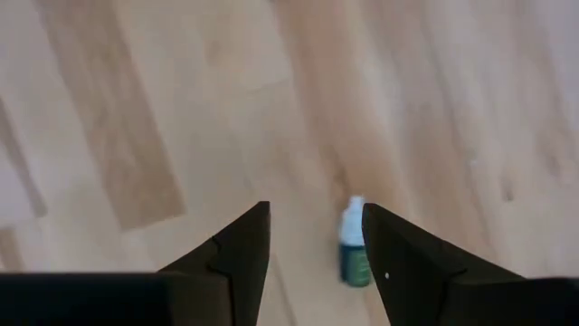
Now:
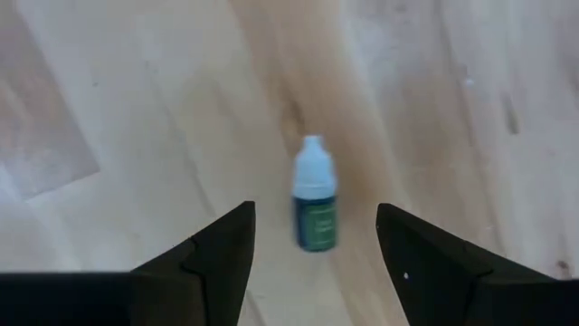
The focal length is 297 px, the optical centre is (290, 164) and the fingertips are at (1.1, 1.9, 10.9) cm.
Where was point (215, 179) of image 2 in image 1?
[279, 227]
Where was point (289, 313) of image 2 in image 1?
out of view
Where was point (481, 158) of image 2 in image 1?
[485, 219]
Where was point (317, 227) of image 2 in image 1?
[360, 267]
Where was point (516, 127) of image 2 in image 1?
[511, 197]
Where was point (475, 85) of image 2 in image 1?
[479, 163]
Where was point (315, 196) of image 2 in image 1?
[357, 243]
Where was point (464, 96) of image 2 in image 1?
[471, 171]
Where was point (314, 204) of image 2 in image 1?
[356, 249]
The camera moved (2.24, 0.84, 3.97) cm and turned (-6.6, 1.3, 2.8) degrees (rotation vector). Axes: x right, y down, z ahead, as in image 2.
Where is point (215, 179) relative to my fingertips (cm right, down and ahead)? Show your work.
Same point in image 1: (279, 227)
Lens distortion: small
Corrected for the turn = (279, 227) rotated by (6.6, -1.3, -2.8) degrees = (275, 193)
Shift in x = 275 − 215 = 60 px
Pixels from centre = 275 − 290 = -15 px
Depth = (focal length × move right − pixels from centre × move ahead) / shift = (297 × 2.24 − (-15) × 3.97) / 60 = (665.28 − (-59.55)) / 60 = 724.83 / 60 = 12.1 cm
Right of the camera = (x − centre x) × depth / focal length = (215 − 290) × 12.1 / 297 = -3.1 cm
Down from the camera = (y − centre y) × depth / focal length = (179 − 164) × 12.1 / 297 = 0.6 cm
Offset = (right, down, depth) − fingertips = (-3.1, 0.6, 12.1) − (1.1, 1.9, 10.9) = (-4.2, -1.3, 1.2) cm
Would the fingertips close on that exact spot? no
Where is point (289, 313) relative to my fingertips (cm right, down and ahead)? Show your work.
Same point in image 1: out of view, so can't triangulate
Depth ≈ 13.9 cm
Right of the camera = (x − centre x) × depth / focal length = (289 − 290) × 13.9 / 297 = 0.0 cm
Down from the camera = (y − centre y) × depth / focal length = (313 − 164) × 13.9 / 297 = 7.0 cm
Offset = (right, down, depth) − fingertips = (0.0, 7.0, 13.9) − (1.1, 1.9, 10.9) = (-1.1, 5.1, 3.0) cm
Would the fingertips close on that exact spot? no
